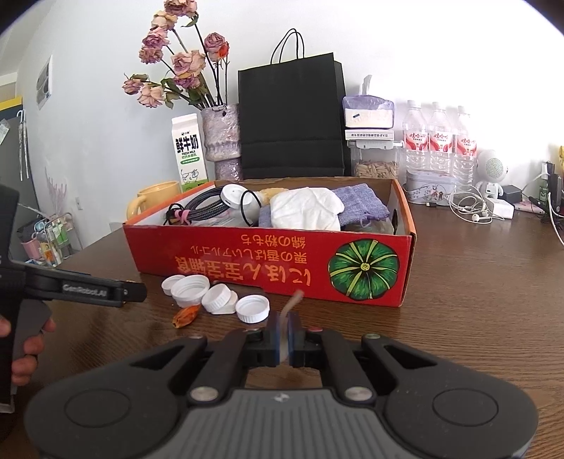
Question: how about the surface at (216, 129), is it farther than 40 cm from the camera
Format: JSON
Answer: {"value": true}

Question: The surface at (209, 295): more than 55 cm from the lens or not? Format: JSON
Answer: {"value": false}

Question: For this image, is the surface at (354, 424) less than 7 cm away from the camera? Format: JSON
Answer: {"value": true}

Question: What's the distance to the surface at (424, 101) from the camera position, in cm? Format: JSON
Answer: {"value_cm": 48.5}

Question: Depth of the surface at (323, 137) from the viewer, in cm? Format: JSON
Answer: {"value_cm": 52.6}

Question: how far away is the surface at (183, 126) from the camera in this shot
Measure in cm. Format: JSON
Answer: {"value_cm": 59.0}

